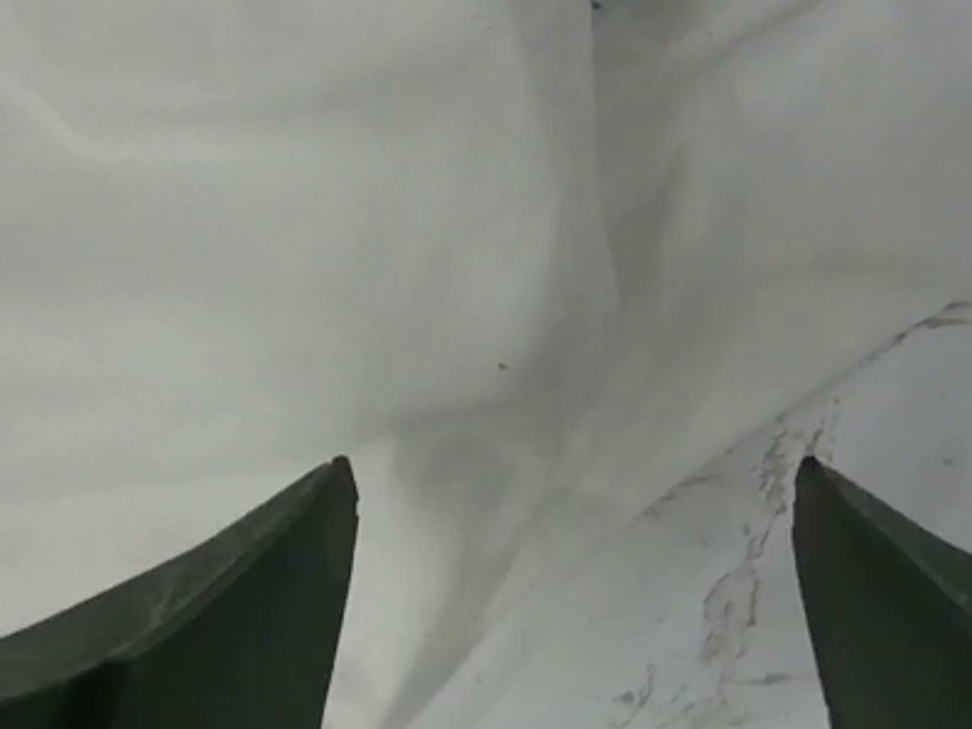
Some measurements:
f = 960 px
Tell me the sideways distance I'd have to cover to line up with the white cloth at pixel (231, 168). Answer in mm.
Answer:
Left: 56 millimeters.
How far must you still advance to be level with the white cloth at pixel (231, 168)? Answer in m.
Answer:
0.046 meters.
